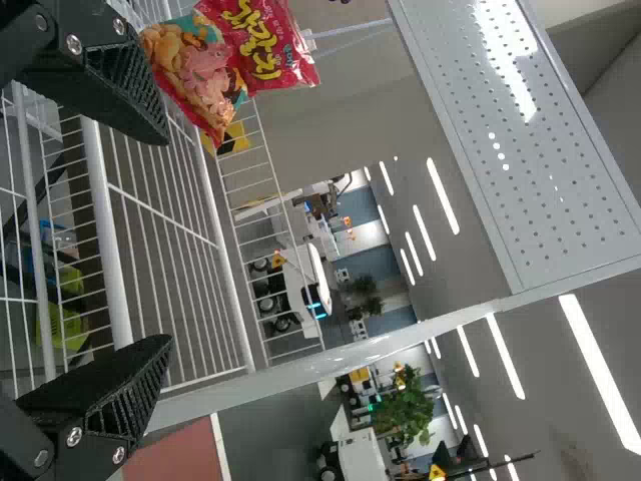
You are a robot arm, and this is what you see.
The z-distance from the camera to the metal panel @ [540, 200] is 50.8 cm.
The z-distance from the camera to pixel [221, 318] is 46.9 cm.
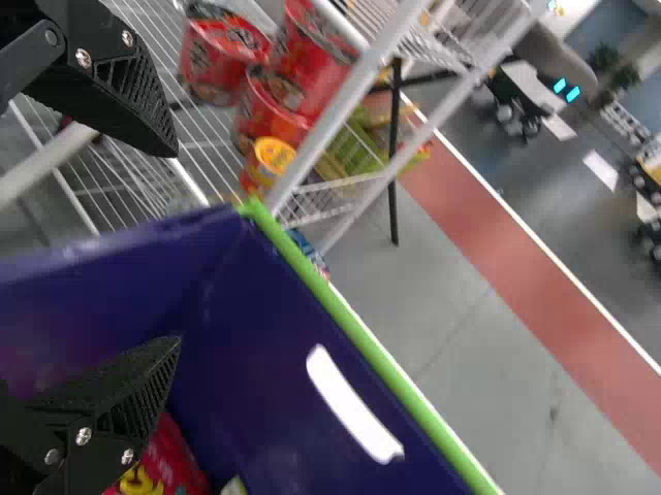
The z-distance from the camera to pixel [229, 29] is 64.4 cm.
The z-distance from the camera to pixel [277, 145] is 58.4 cm.
